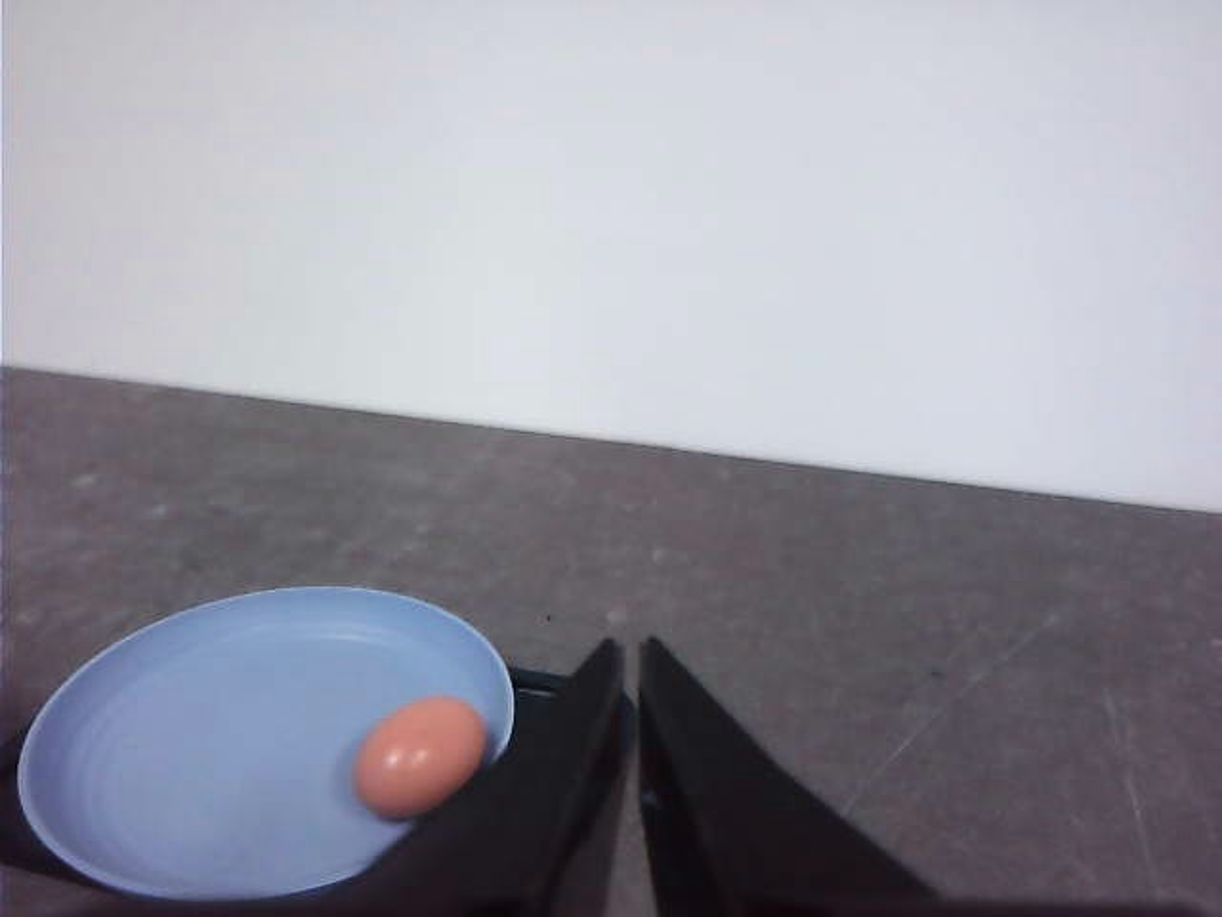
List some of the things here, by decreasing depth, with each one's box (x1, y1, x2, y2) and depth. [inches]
1. black tray: [0, 667, 567, 886]; 17.6 in
2. light blue plate: [19, 586, 514, 900]; 15.1 in
3. orange oval object: [353, 695, 487, 820]; 13.7 in

